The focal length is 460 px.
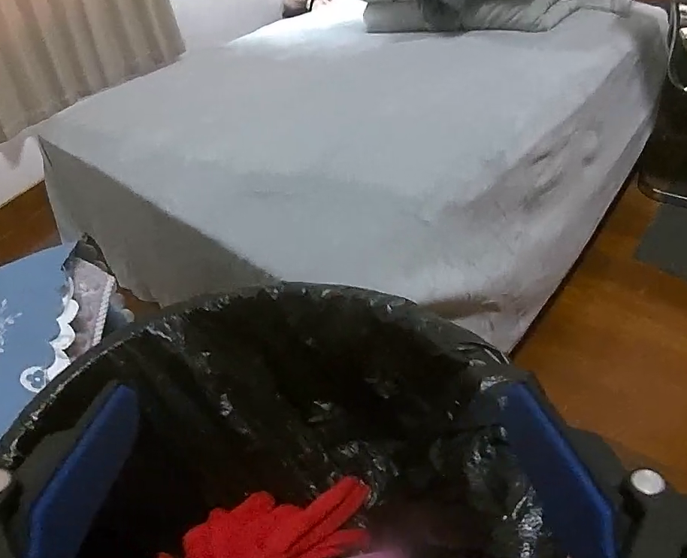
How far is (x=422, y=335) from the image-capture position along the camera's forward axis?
0.849ft

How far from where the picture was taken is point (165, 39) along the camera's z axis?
2.027 metres

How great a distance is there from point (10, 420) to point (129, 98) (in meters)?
1.289

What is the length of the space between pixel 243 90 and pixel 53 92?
140.8 cm

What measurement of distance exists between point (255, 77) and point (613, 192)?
37.62 inches

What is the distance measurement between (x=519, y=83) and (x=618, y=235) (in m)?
0.553

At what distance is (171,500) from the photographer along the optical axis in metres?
0.307

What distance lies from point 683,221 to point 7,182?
2.719 m

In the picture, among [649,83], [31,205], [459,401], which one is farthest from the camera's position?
[31,205]

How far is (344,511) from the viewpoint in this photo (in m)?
0.301

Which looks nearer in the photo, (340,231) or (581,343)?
(340,231)

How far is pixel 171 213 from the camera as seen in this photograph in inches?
25.67

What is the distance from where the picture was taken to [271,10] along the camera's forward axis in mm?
2515

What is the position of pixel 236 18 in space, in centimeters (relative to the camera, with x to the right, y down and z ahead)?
(-62.6, -154.4, 236.7)

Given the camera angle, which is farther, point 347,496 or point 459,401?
point 347,496

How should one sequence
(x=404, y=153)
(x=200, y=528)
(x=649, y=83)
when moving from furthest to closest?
(x=649, y=83) → (x=404, y=153) → (x=200, y=528)

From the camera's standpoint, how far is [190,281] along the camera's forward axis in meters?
0.756

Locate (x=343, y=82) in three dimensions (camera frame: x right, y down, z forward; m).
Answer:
(0.003, -0.414, 0.910)

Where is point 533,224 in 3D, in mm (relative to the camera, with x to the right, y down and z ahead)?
(291, -81, 659)

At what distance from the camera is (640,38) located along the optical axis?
1054 mm

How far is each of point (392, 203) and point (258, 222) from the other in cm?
16.7

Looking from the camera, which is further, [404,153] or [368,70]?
[368,70]

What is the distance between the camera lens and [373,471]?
0.320m
